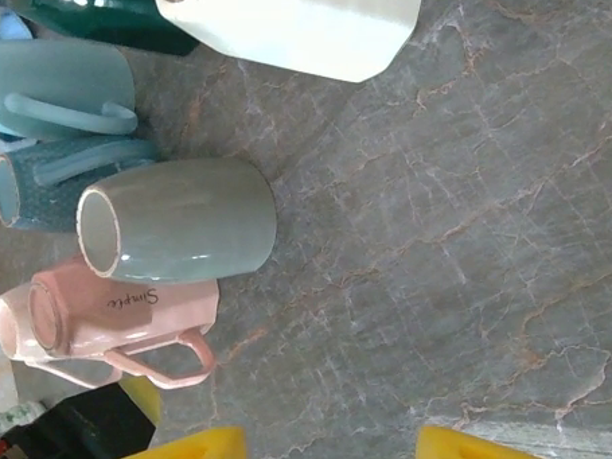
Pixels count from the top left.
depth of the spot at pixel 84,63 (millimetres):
427
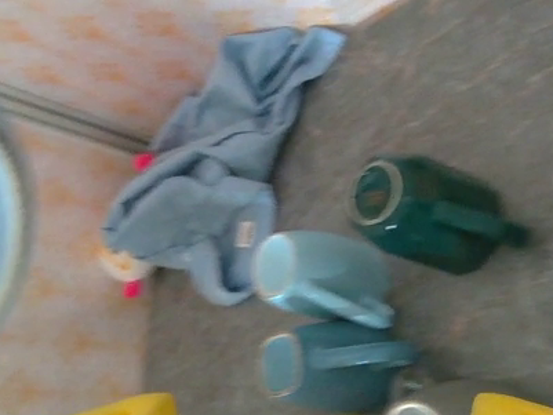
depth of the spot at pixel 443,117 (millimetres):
489
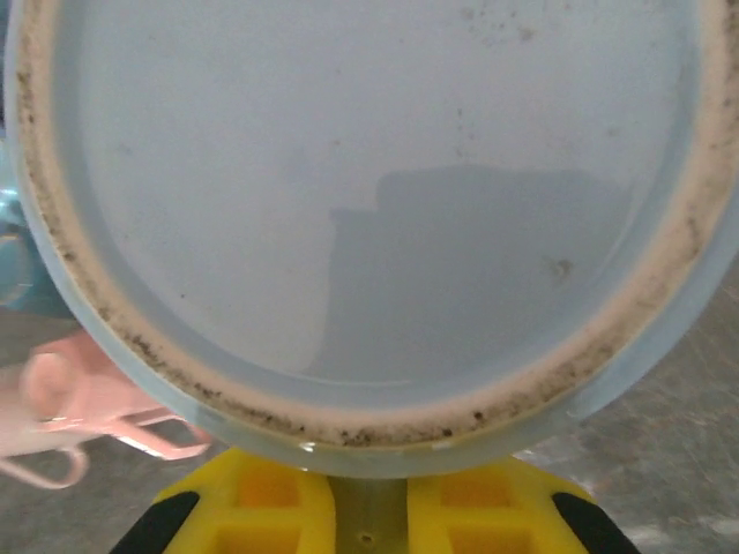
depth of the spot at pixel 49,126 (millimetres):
64
